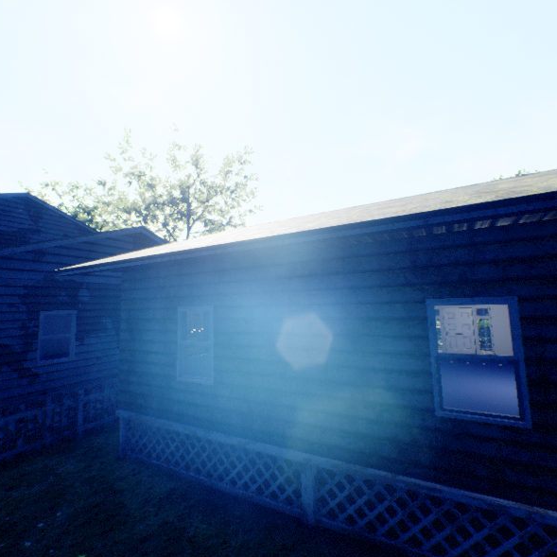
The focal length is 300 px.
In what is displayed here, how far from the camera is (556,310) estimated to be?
12.1 ft

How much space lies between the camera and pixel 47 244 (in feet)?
29.0

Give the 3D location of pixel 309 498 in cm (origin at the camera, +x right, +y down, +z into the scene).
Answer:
(50, 359, 504)

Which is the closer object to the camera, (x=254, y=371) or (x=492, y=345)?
(x=254, y=371)

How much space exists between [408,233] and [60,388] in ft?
35.4

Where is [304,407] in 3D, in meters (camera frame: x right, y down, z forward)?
(0.44, 2.17, 5.18)

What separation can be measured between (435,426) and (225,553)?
3516 millimetres

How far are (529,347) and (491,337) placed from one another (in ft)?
37.1

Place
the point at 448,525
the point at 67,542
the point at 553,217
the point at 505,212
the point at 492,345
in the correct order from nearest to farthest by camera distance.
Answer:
the point at 505,212 < the point at 553,217 < the point at 448,525 < the point at 67,542 < the point at 492,345

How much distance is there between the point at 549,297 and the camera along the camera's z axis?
3724 millimetres

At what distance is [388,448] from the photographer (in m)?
4.51

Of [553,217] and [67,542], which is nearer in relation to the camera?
[553,217]

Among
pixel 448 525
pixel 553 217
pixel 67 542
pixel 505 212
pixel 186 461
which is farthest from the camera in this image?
pixel 186 461

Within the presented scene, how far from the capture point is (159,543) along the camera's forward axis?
15.3 feet

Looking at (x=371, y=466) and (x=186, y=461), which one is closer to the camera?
(x=371, y=466)

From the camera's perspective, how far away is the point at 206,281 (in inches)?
253

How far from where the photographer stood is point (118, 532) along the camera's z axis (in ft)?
16.1

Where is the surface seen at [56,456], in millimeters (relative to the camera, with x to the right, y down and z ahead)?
(-5485, 4376, 7499)

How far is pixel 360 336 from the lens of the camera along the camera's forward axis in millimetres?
4797

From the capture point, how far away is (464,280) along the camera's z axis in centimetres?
416

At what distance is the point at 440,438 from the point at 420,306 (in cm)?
178

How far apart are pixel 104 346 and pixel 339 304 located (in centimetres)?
934

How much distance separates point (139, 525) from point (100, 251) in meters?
8.63
